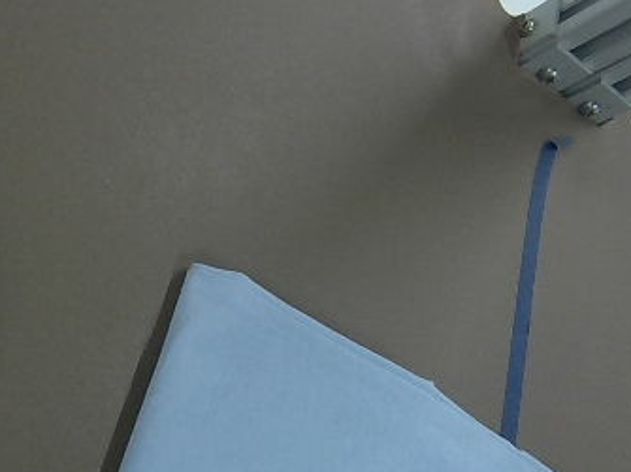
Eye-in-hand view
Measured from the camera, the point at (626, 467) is 42.6 centimetres away.
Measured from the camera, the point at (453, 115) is 42.1 centimetres away.
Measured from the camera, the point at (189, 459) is 28.2 centimetres away.
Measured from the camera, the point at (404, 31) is 41.8 centimetres away.
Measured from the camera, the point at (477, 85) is 44.0 centimetres away.
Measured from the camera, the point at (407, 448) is 34.3 centimetres away.
